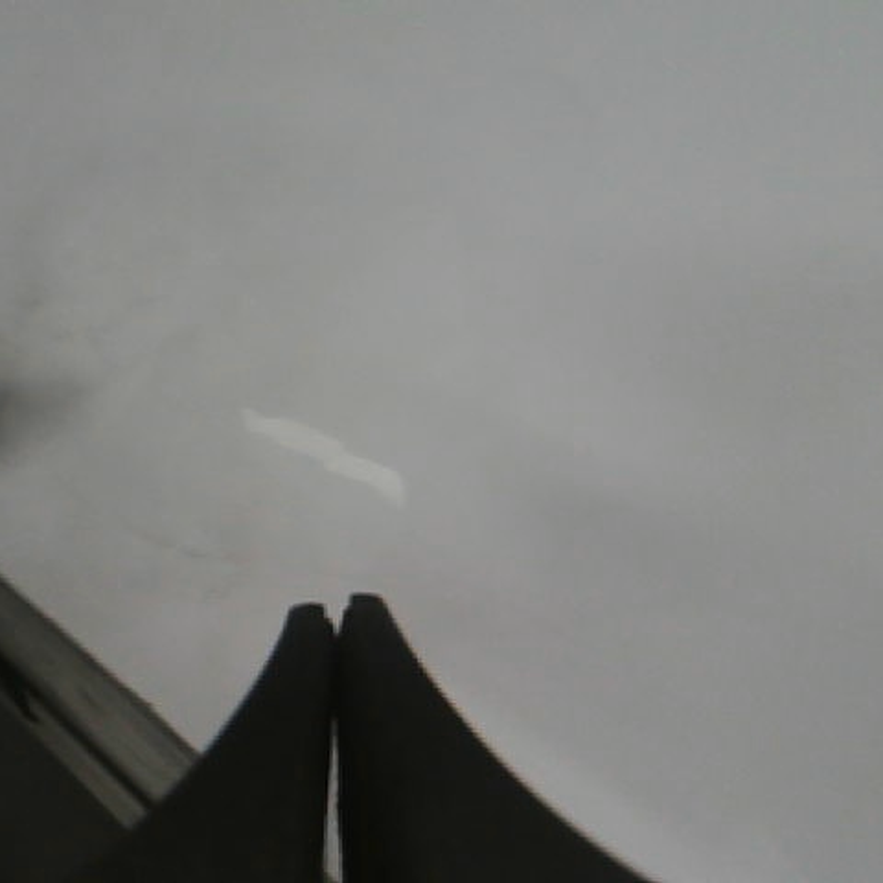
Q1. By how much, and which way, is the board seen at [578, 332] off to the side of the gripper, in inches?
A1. Right: 2.3 inches

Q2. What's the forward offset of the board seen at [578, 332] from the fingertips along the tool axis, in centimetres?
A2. 11.4 centimetres

